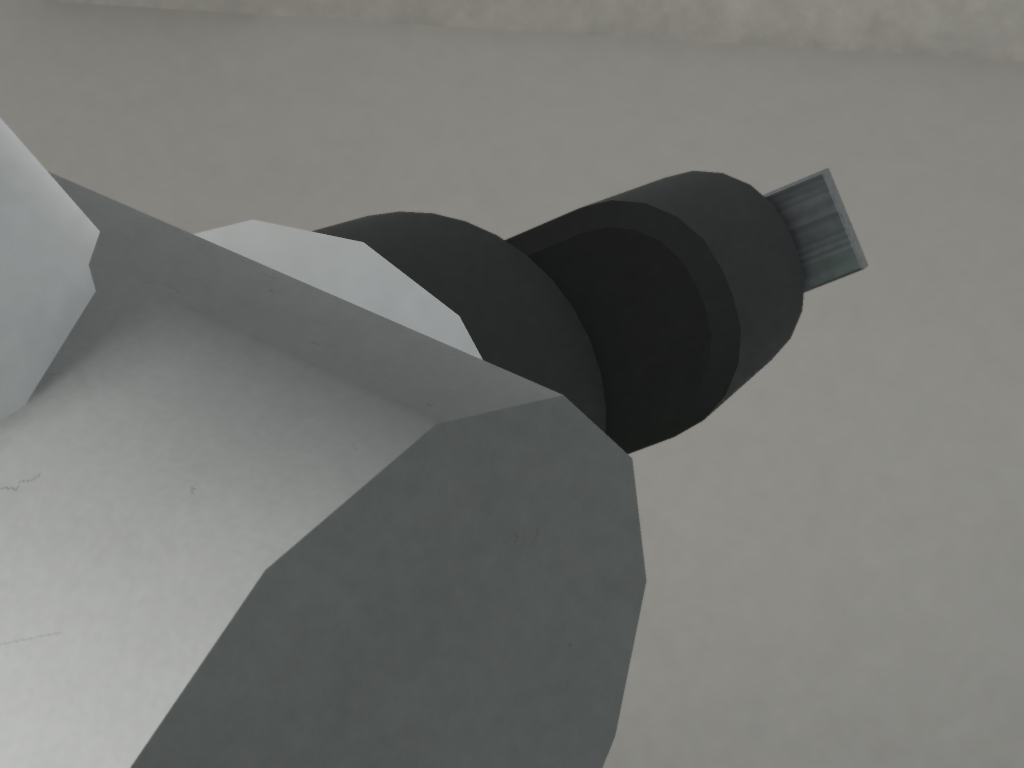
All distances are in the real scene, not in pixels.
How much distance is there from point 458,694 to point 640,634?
1919mm

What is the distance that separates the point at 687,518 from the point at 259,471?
209.6 cm

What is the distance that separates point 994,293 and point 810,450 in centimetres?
45.0

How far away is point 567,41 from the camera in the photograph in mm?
3177

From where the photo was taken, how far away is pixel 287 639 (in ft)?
0.498

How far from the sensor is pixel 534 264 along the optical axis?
30.5 cm

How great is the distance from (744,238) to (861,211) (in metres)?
2.501

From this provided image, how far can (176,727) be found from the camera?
0.468 feet

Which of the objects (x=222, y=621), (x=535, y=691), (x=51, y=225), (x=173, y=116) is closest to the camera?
(x=222, y=621)

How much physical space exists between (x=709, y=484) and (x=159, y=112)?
3.846 feet

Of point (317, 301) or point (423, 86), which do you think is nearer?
point (317, 301)

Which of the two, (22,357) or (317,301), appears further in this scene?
(317,301)

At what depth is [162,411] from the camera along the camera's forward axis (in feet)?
0.525

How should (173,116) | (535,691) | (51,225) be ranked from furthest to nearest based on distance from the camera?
(173,116), (535,691), (51,225)

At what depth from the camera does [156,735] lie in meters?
0.141

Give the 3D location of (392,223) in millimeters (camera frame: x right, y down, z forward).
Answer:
(-18, -25, 296)

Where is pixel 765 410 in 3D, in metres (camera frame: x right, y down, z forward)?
(0.317, 0.033, 2.397)

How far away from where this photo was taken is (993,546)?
2.202m

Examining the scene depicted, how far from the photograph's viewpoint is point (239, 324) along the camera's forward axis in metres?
0.172

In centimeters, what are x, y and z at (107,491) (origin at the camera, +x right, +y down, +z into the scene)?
(-3.2, 0.9, 15.2)

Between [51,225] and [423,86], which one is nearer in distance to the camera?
[51,225]

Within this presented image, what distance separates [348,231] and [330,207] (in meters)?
2.495

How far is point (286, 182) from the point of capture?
2.811 metres
